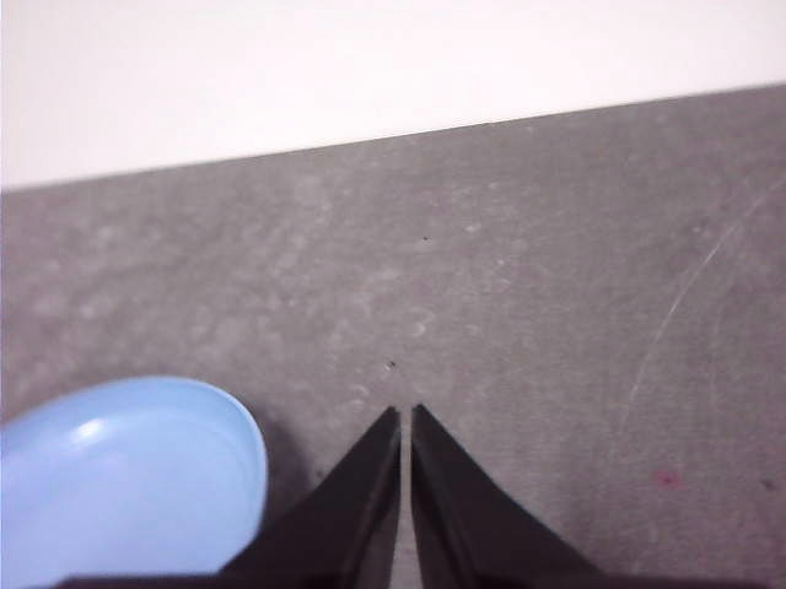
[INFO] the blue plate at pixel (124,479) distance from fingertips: 23.3 cm.
